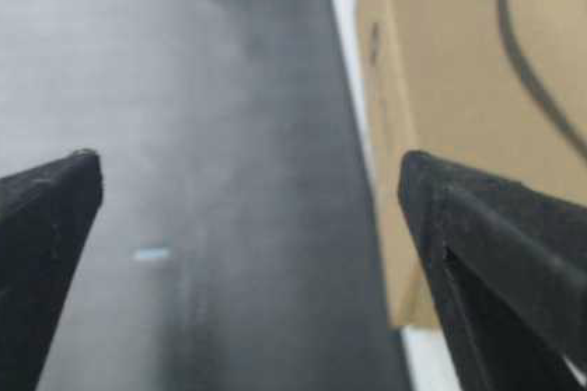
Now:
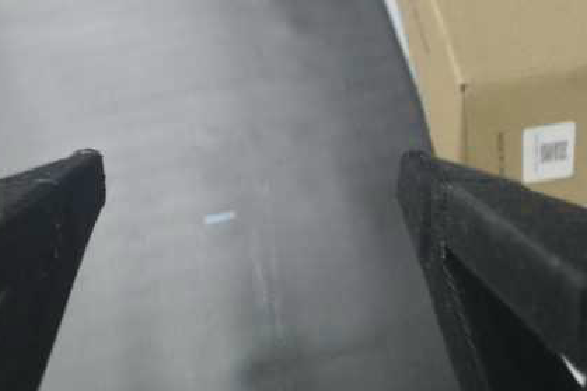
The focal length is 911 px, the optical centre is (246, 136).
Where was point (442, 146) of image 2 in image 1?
[389, 241]
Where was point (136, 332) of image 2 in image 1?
[54, 370]
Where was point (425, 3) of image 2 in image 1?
[397, 101]
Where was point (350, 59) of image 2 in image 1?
[300, 98]
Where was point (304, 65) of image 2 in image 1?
[253, 96]
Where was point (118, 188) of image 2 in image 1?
hidden
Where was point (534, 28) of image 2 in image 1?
[503, 162]
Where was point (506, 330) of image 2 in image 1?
on the gripper
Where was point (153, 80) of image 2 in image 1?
[96, 83]
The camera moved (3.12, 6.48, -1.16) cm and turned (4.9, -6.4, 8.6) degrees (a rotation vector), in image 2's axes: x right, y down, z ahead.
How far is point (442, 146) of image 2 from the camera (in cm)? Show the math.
Match in image 1: (389, 241)
Lens distortion: small
With the camera's turn undone = (389, 241) rotated by (-4.9, 6.4, -8.6) degrees = (519, 293)
Parallax in y = 293 - 146 = 147 px
Pixels from centre = 293 - 136 = 157 px
Depth = (focal length * move down - pixels from centre * move ahead) / parallax = (911 * 6.48 - 157 * (-1.16)) / 147 = (5903.28 - (-182.12)) / 147 = 6085.4 / 147 = 41.4 cm
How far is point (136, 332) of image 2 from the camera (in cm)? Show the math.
Match in image 1: (54, 370)
Lens distortion: small
With the camera's turn undone = (54, 370) rotated by (-4.9, 6.4, -8.6) degrees = (197, 470)
Parallax in y = 470 - 332 = 138 px
Pixels from centre = 470 - 136 = 334 px
Depth = (focal length * move down - pixels from centre * move ahead) / parallax = (911 * 6.48 - 334 * (-1.16)) / 138 = (5903.28 - (-387.44)) / 138 = 6290.72 / 138 = 45.6 cm
